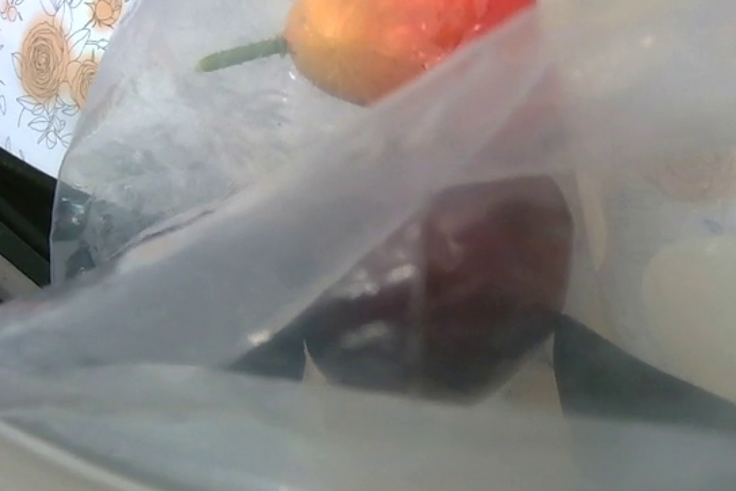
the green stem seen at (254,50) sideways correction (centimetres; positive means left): +7.5
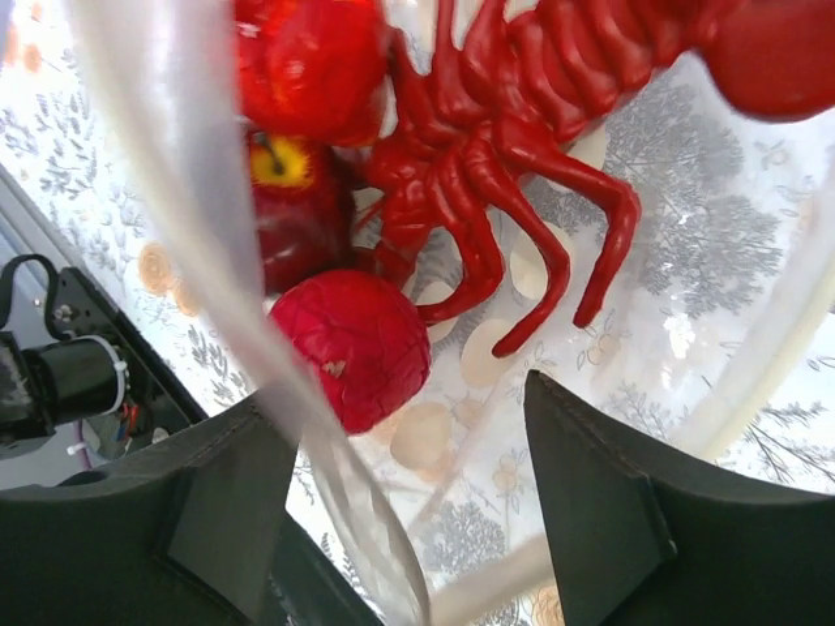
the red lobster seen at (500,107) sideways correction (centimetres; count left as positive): -2.6
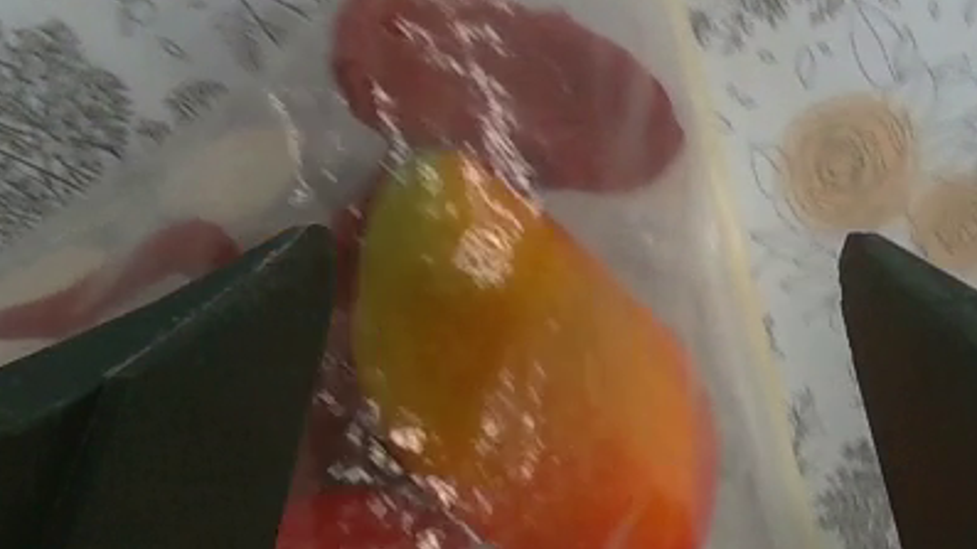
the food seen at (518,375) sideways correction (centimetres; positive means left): +1.3
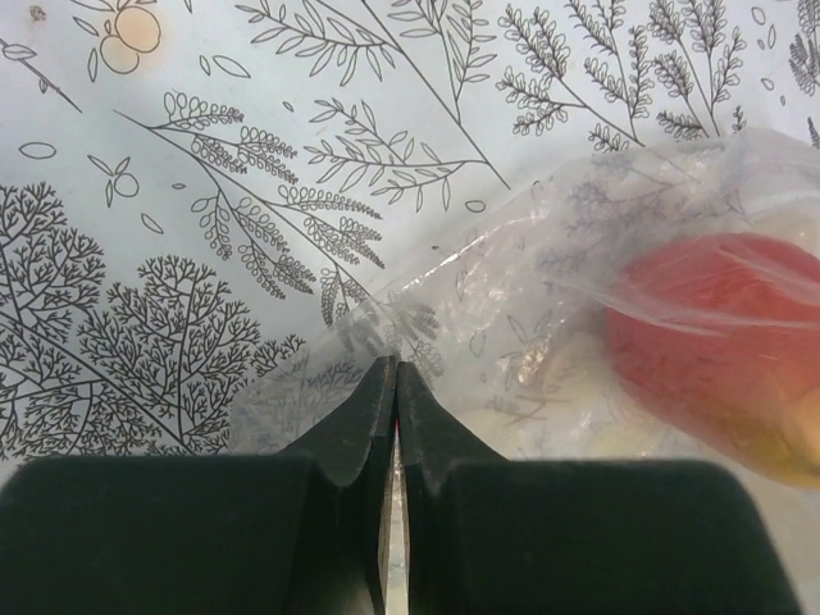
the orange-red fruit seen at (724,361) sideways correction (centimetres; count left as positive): -8.0
